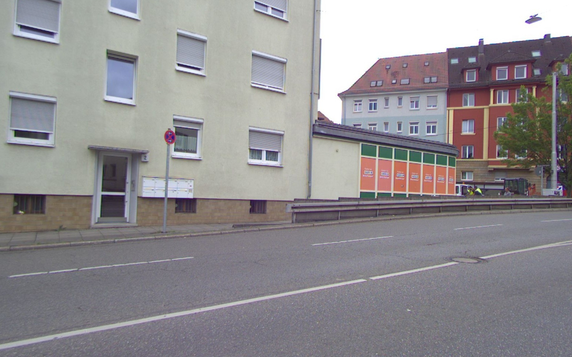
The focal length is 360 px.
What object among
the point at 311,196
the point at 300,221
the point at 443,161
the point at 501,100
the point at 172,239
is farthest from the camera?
the point at 501,100

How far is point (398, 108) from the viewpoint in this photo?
167 ft

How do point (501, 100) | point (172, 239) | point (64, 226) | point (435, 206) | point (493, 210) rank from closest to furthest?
point (172, 239)
point (64, 226)
point (435, 206)
point (493, 210)
point (501, 100)

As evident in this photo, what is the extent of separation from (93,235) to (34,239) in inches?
50.3

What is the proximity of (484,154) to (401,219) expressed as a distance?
129ft

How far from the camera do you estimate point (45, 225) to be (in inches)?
409

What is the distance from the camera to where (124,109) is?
1156 centimetres

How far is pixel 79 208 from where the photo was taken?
1088 cm

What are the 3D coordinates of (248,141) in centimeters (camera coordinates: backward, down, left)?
(-1422, -138, 148)

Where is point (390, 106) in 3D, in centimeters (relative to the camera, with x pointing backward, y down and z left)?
(-5130, -970, -1462)

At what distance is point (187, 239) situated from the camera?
9533mm

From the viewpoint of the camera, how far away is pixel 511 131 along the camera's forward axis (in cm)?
2666

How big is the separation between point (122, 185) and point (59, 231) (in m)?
2.36

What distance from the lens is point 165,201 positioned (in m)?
12.4

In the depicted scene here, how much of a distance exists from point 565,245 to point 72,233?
12.2 meters

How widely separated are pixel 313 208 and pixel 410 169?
8.27 m

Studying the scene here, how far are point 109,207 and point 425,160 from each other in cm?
1593

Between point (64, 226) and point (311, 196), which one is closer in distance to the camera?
point (64, 226)

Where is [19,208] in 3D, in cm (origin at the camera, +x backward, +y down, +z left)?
(-1010, 82, 750)

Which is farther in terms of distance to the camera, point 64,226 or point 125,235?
point 64,226

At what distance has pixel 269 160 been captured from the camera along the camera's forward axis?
14.8m

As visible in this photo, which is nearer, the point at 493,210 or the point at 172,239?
the point at 172,239

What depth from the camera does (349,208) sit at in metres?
14.6
